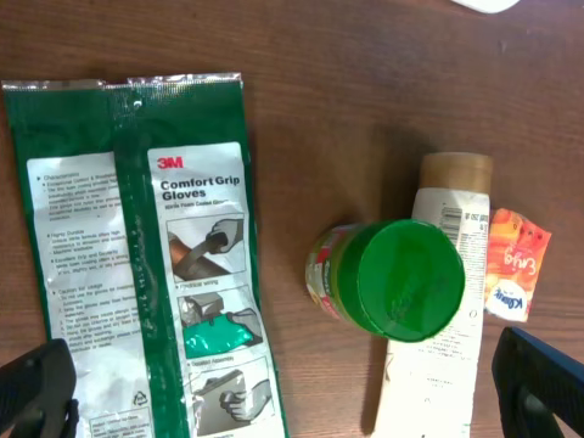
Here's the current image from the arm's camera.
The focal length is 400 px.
How far away from the viewer does the surface at <415, 20> sit in centimetres? Reply in plain English.
The distance from the camera to the surface at <415, 20> comes out to 33cm.
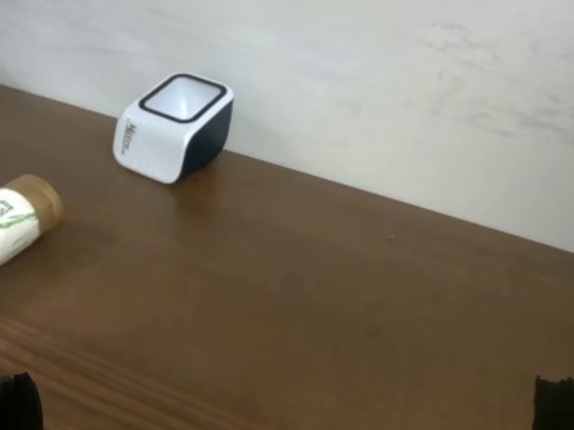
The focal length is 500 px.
How far away from the viewer does the surface at <425, 284> sit in centimetres? Reply in plain English.
The distance from the camera to the surface at <425, 284> comes out to 46cm.
